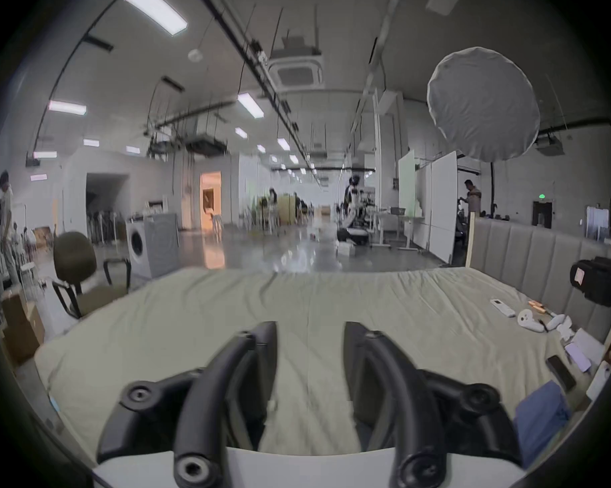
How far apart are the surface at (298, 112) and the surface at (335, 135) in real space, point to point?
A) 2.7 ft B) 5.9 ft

B) 5.9 ft

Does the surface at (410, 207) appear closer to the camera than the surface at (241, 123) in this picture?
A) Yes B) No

A) Yes

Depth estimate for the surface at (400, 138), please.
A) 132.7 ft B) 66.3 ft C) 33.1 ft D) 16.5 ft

D) 16.5 ft

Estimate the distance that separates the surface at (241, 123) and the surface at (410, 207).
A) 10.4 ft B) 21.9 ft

B) 21.9 ft

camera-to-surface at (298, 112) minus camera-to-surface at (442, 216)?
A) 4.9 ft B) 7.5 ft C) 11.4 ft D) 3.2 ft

C) 11.4 ft

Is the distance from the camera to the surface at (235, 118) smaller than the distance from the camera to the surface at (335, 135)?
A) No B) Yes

B) Yes

